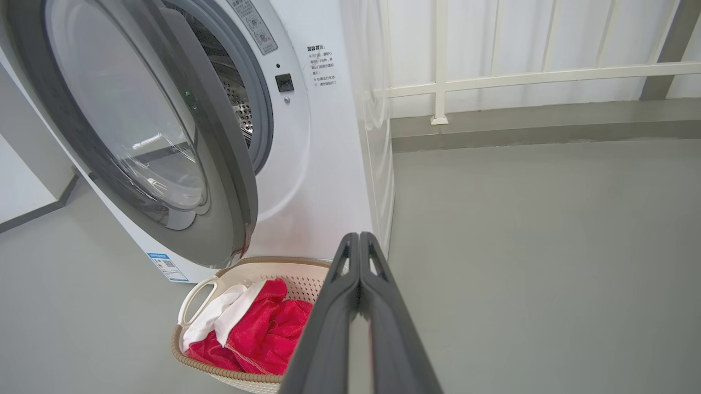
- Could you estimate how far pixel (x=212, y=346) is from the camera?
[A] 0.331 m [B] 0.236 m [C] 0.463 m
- [C]
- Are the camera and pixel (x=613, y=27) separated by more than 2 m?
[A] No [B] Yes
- [A]
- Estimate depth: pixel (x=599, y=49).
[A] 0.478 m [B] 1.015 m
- [B]
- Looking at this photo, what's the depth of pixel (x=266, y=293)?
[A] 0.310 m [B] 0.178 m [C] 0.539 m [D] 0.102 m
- [C]
